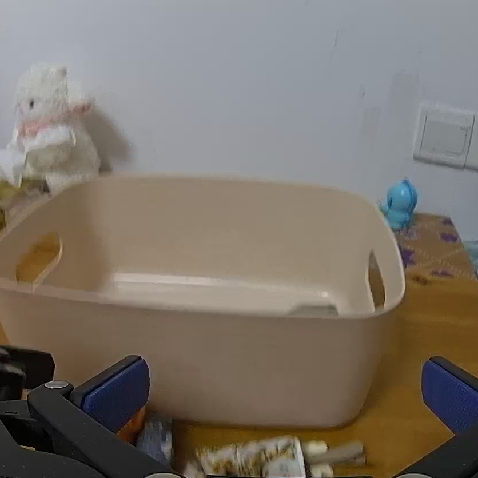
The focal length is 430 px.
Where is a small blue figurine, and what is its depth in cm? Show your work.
Pixel: (400, 203)
Endpoints: (391, 186), (410, 222)
Size in pixels = √((410 - 391)² + (222 - 186)²) = 41 px
True size ≈ 6.0 cm
Distance = focal length × true size / size in pixels = 430 × 6.0 / 41 = 62.9 cm
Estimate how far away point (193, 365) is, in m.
0.25
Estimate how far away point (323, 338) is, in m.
0.24
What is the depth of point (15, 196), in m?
0.50
